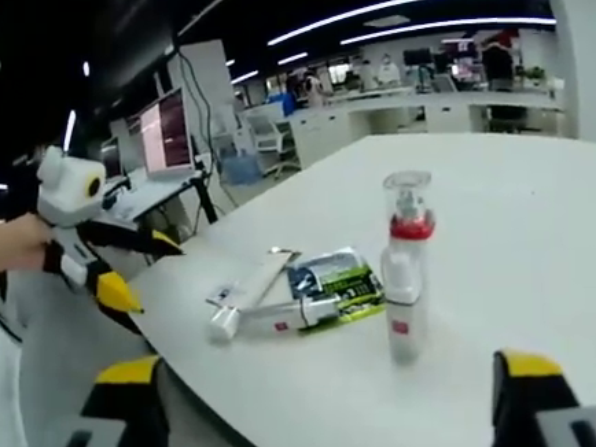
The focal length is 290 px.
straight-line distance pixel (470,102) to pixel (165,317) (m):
2.53
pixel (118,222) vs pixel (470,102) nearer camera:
pixel (118,222)
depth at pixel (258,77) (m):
5.26
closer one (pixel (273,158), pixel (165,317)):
pixel (165,317)
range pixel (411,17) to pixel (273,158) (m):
4.24
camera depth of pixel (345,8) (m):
3.97
